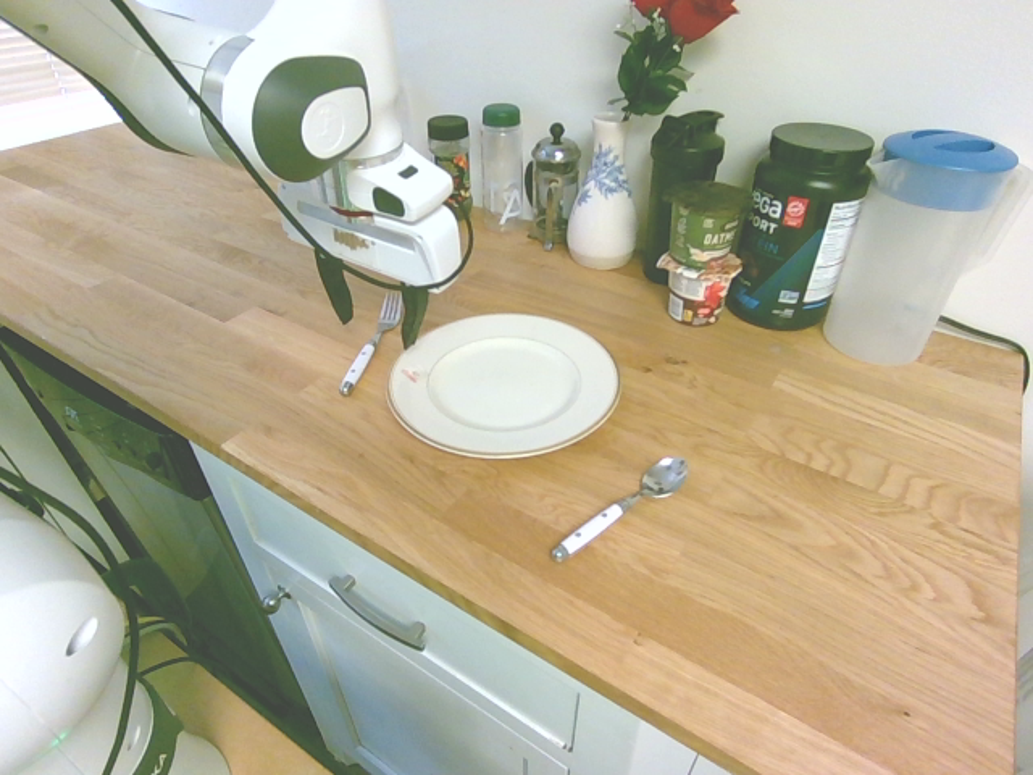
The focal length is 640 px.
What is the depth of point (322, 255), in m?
0.67
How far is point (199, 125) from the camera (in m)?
0.45
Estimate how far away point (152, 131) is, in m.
0.48
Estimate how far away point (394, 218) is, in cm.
56.8
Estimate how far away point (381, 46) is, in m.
0.50
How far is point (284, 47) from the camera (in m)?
0.43
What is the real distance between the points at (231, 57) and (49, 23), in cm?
10.1
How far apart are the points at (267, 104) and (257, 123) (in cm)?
1.5
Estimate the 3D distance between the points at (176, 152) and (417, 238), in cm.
19.9
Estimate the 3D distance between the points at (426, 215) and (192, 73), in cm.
20.4
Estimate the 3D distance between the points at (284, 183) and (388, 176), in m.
0.13
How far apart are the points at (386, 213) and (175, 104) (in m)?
0.17
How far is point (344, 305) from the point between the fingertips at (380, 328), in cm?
4.6
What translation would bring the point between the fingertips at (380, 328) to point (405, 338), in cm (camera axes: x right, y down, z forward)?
3.4, 1.3, -3.0
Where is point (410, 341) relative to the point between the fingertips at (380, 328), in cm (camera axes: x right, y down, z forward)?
3.9, 1.6, -2.6
